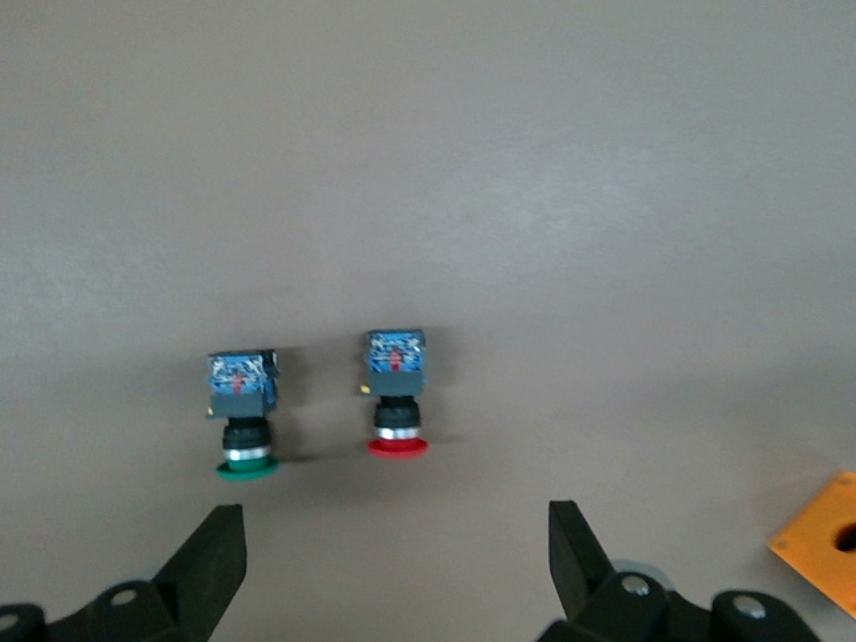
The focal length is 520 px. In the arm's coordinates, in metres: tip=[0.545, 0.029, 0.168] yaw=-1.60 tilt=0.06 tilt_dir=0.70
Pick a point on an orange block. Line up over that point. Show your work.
Orange block: at (823, 542)
Spot straight below the gripper: (422, 394)
Offset right in the image ≈ 0.247 m
Offset up in the image ≈ -0.090 m
Image right, in the arm's axes = (cos(yaw), sin(yaw)) = (cos(-1.60), sin(-1.60)) = (-0.029, -1.000)
Image up, in the arm's axes = (-sin(yaw), cos(yaw)) = (1.000, -0.029)
Move = offset right × image right + offset up × image up = 0.247 × (-0.029, -1.000) + (-0.090) × (1.000, -0.029) = (-0.097, -0.244) m
New position = tip + move = (0.545, 0.029) + (-0.097, -0.244) = (0.448, -0.215) m
Distance to move = √((-0.097)² + (-0.244)²) = 0.263 m
Lined up before moving (within 0.02 m)? 0.263 ≥ 0.02, so no
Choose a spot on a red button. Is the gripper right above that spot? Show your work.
Red button: at (397, 388)
Spot straight below the gripper: (422, 394)
Offset right in the image ≈ -0.013 m
Offset up in the image ≈ 0.010 m
Image right, in the arm's axes = (cos(yaw), sin(yaw)) = (cos(-1.60), sin(-1.60)) = (-0.029, -1.000)
Image up, in the arm's axes = (-sin(yaw), cos(yaw)) = (1.000, -0.029)
Move = offset right × image right + offset up × image up = -0.013 × (-0.029, -1.000) + 0.010 × (1.000, -0.029) = (0.010, 0.013) m
New position = tip + move = (0.545, 0.029) + (0.010, 0.013) = (0.555, 0.042) m
Distance to move = √(0.010² + 0.013²) = 0.016 m
Lined up (within 0.02 m)? 0.016 < 0.02, so yes
